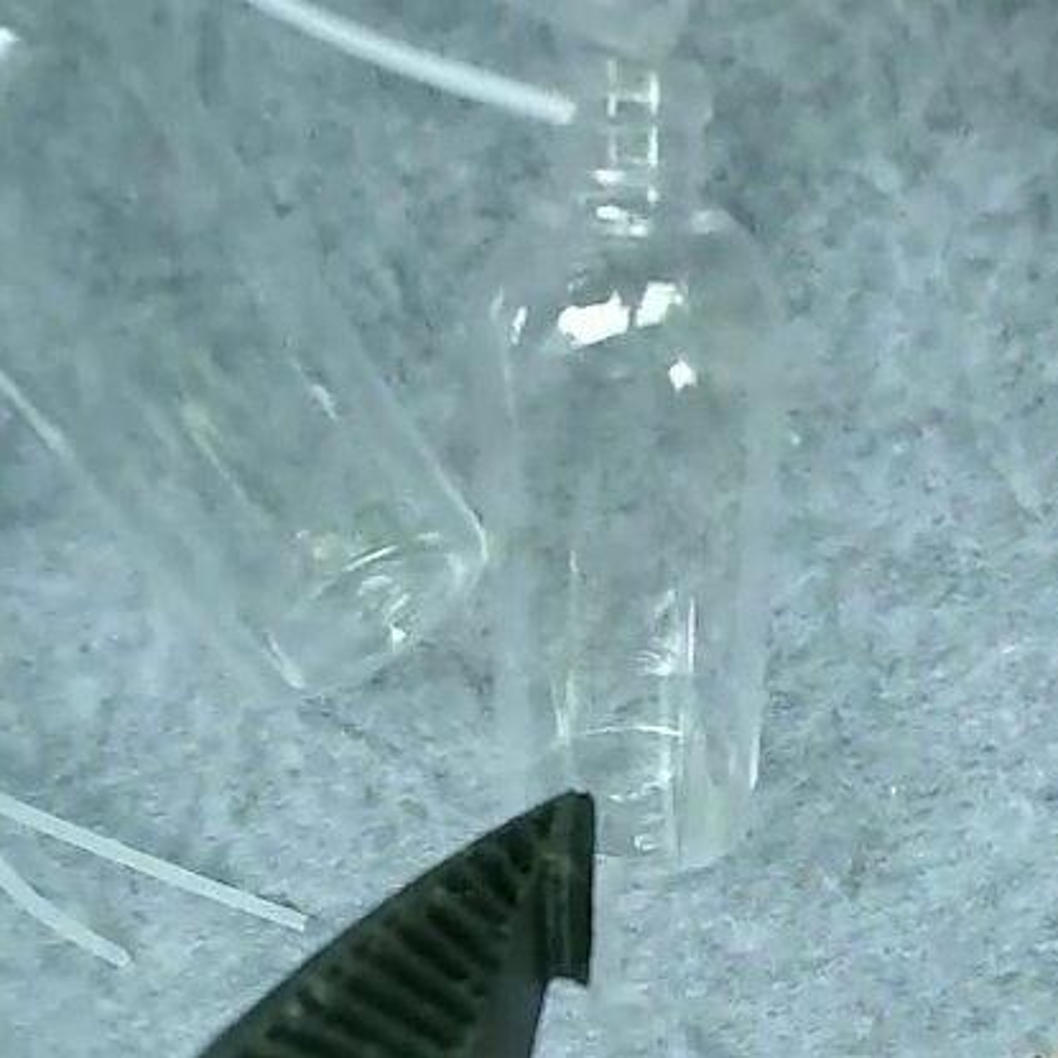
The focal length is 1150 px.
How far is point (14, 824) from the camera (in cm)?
21.0
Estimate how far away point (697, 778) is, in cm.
21.2
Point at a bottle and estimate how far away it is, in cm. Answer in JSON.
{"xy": [633, 414], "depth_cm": 17.9}
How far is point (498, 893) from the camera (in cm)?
10.8
